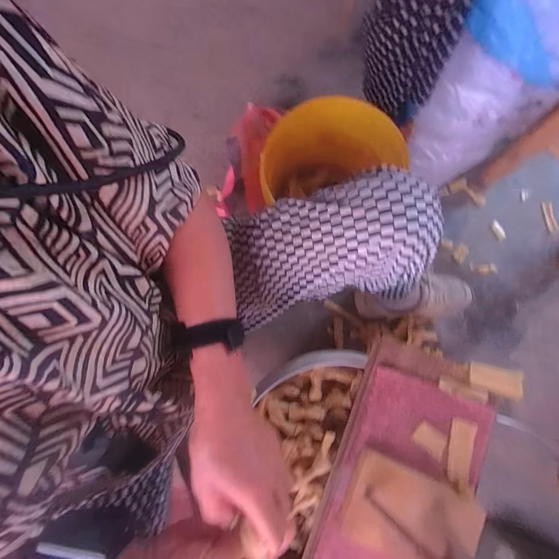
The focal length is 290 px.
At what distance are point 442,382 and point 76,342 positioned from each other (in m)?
0.39

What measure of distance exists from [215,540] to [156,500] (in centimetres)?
15.2

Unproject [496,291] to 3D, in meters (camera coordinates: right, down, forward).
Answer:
(0.533, 0.028, 0.710)

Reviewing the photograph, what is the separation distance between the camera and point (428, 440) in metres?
0.35

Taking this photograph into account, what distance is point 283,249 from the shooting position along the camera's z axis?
0.33m

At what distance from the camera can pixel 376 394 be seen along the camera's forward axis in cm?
36.1

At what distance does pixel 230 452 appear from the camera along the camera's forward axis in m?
0.25

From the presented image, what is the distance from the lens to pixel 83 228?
17.2 centimetres

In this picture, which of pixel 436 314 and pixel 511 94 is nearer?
pixel 511 94

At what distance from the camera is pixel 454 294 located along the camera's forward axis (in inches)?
25.42

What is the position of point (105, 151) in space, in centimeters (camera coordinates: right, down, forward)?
(-9.7, -7.2, 16.1)

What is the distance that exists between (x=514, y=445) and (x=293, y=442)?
2.011ft

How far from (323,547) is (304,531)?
0.05 m

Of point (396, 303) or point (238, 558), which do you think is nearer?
point (238, 558)

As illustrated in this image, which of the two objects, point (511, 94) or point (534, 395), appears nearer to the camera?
point (511, 94)

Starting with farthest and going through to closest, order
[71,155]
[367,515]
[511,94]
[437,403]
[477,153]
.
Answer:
[477,153]
[511,94]
[437,403]
[367,515]
[71,155]

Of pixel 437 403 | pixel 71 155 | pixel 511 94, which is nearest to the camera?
pixel 71 155

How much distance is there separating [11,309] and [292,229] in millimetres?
241

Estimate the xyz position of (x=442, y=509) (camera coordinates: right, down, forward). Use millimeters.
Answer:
(175, 247, 310)

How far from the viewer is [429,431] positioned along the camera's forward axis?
1.147ft

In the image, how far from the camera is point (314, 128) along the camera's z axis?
1.933 ft

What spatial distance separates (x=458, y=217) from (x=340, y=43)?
22.90 inches

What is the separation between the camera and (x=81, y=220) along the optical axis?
16.9cm
